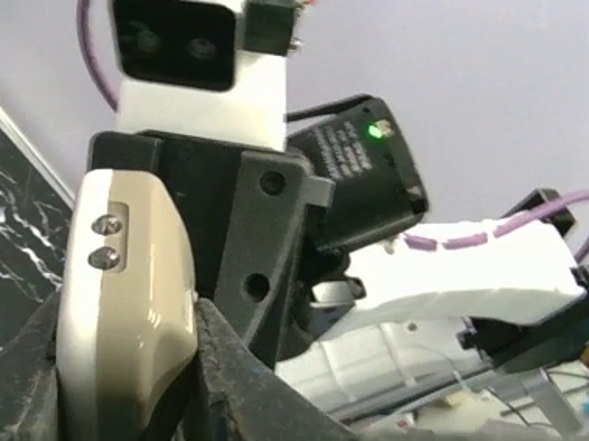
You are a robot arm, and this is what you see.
Q1. Which one is closer to the lens, the spot at pixel <512, 14> or the spot at pixel <390, 216>, in this image?
A1. The spot at pixel <390, 216>

Q2. What's the range from the camera to the spot at pixel <518, 31>? A rough figure will do.
A2. 712 millimeters

Q3. I want to know how far the spot at pixel <69, 67> is from the camera. A rough figure will do.
A3. 755 millimeters

Q4. how far away is the spot at pixel <69, 67> from the spot at pixel <224, 236>
A rough figure will do.
A4. 617 millimeters

Q5. Is the spot at pixel <345, 197> nearer to the camera than the spot at pixel <232, 100>, or the other way round?
A5. The spot at pixel <232, 100>

Q6. Say how far the spot at pixel <232, 100> is from the spot at pixel <512, 14>. A rough figure will do.
A6. 546 millimeters

Q7. Tell me the distance between the spot at pixel <518, 31> and the spot at pixel <345, 197>. A rough figure will do.
A7. 490 millimeters

Q8. depth from camera for the spot at pixel <224, 236>
A rough figure will do.
A8. 218 millimeters

